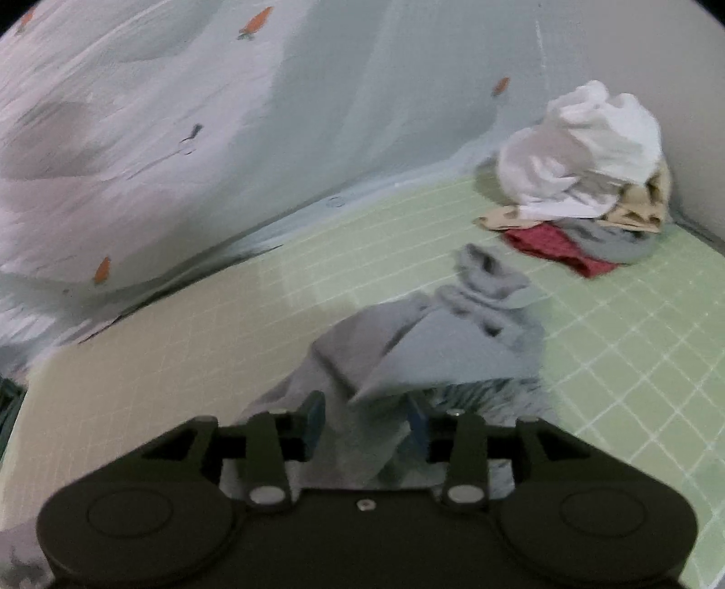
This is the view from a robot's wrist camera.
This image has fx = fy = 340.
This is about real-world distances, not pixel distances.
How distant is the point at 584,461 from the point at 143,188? roughly 0.59 metres
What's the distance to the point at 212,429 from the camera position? Somewhere near 0.08 metres.
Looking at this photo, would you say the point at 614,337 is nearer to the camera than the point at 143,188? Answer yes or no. Yes.
